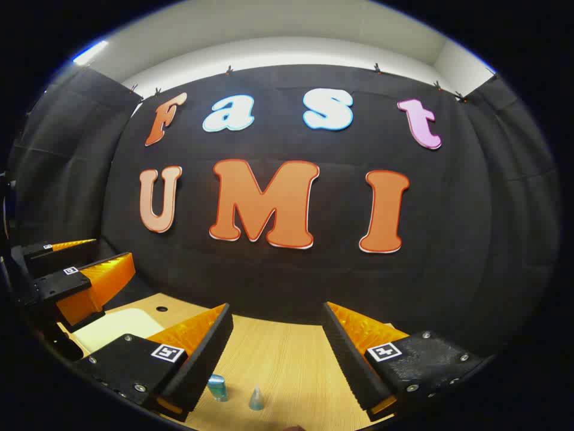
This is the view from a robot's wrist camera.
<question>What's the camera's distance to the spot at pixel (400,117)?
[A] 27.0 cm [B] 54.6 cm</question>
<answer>B</answer>
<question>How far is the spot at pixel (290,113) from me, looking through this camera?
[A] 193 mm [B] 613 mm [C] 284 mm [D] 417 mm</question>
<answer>B</answer>
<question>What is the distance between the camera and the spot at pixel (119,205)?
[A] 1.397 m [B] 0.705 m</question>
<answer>B</answer>
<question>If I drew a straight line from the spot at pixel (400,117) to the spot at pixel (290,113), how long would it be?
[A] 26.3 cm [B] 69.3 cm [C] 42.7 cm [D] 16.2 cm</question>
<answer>C</answer>
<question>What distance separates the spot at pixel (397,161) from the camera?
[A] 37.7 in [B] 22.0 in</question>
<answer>B</answer>
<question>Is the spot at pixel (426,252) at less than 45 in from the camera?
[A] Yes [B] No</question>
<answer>A</answer>
